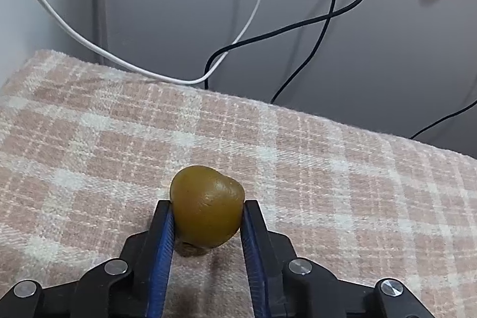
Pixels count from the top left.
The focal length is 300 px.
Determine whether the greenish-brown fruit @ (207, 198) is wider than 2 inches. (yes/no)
No.

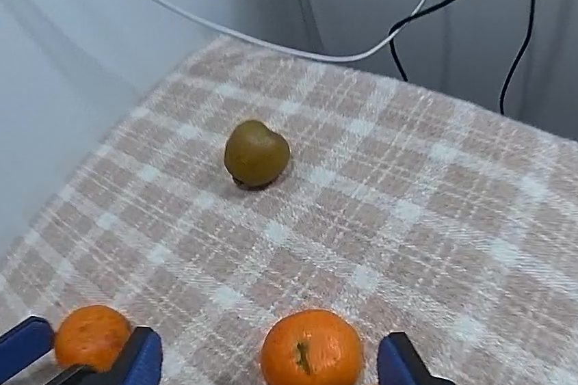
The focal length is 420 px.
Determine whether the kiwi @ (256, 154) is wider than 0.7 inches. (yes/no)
Yes.

